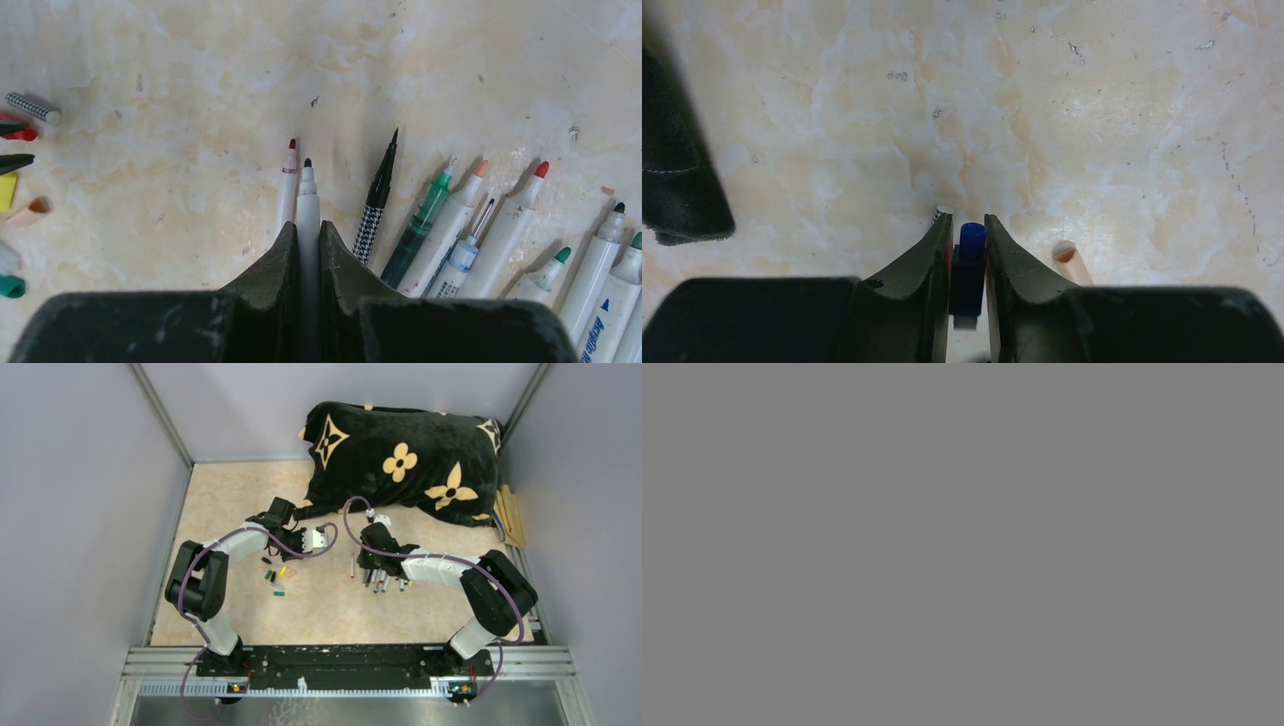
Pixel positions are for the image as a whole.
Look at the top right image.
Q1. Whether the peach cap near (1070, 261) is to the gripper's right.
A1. yep

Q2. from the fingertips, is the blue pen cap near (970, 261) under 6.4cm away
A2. yep

